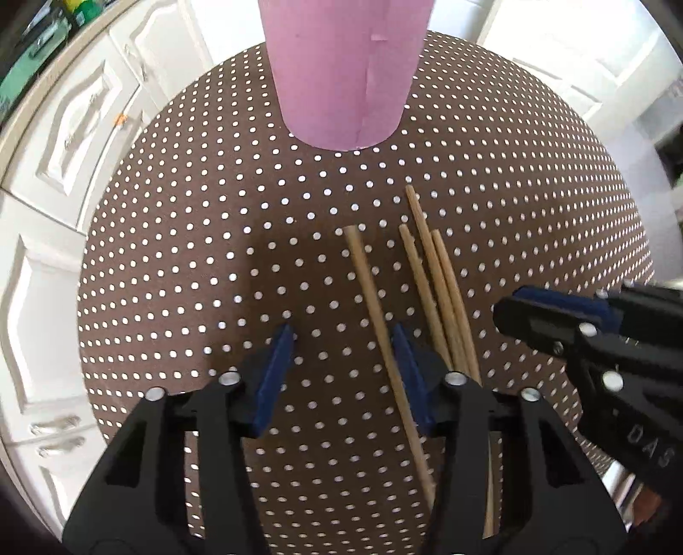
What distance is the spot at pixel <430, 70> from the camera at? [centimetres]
I'd say 16.9 centimetres.
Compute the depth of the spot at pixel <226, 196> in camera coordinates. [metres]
Somewhere near 0.136 metres.
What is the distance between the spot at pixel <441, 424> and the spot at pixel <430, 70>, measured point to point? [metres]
0.240 metres
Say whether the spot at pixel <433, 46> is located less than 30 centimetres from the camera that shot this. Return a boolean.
true
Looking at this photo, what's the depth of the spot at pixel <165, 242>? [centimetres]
The depth is 12.9 centimetres.
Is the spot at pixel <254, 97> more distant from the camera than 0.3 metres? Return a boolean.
false
